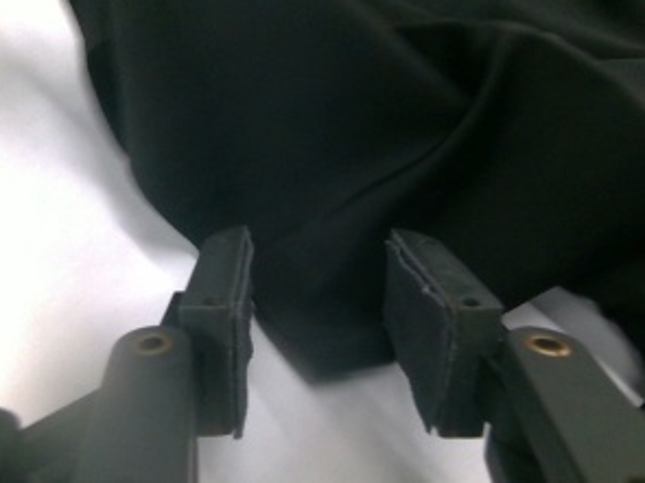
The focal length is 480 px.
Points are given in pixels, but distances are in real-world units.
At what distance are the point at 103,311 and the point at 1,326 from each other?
0.080 feet

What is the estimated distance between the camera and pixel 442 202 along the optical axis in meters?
0.102

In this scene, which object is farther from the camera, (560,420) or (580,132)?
(580,132)

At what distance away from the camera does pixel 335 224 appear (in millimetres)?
101

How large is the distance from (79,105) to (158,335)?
0.376 ft

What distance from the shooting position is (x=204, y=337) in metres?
0.070

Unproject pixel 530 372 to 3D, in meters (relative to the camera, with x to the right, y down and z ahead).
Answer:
(0.027, 0.017, 0.064)

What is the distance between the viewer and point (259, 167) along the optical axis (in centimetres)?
10.5

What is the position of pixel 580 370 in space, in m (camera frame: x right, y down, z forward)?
(0.034, 0.017, 0.066)

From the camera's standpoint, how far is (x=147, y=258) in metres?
0.118

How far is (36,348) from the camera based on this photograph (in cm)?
10.7

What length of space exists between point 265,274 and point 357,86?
0.044m

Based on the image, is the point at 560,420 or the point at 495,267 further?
the point at 495,267

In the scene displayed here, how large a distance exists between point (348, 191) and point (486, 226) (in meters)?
0.029

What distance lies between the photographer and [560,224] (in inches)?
3.92

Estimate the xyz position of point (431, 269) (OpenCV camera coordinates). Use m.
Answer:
(0.018, 0.005, 0.083)

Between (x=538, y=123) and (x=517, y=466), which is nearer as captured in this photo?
(x=517, y=466)

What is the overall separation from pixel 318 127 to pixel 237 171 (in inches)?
0.85

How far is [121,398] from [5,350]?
0.236 ft

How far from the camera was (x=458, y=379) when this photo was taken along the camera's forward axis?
7.3 centimetres

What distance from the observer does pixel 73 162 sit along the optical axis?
0.137 meters
